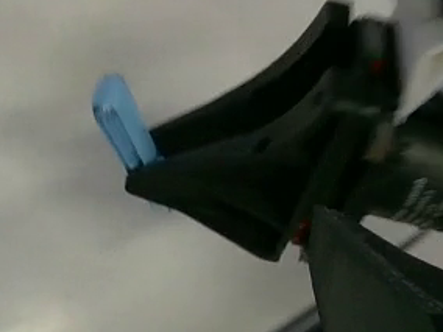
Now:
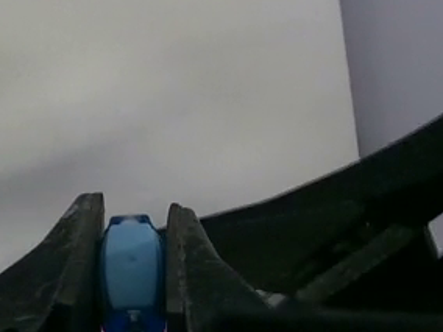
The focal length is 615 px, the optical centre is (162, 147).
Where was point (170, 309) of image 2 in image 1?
on the gripper
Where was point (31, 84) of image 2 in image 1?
[157, 76]
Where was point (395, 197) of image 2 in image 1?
moved
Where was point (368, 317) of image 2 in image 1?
on the gripper
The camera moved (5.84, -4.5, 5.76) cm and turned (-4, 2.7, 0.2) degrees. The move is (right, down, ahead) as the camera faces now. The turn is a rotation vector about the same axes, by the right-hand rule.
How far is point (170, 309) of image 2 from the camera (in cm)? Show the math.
Same point in image 1: it moves with the camera, so can't triangulate
Depth ≈ 8.4 cm
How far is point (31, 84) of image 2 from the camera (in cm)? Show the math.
Same point in image 1: (157, 76)
Lens distortion: small
Without the rotation = (157, 76) rotated by (4, -2.7, -0.2) degrees = (127, 32)
Parallax in x = 127 - 31 = 96 px
Pixels from centre = 127 - 162 = -35 px
Depth = (focal length · move right - pixels from centre · move ahead) / parallax = (615 · 5.84 - (-35) · 5.76) / 96 = (3591.6 - (-201.6)) / 96 = 3793.2 / 96 = 39.5 cm
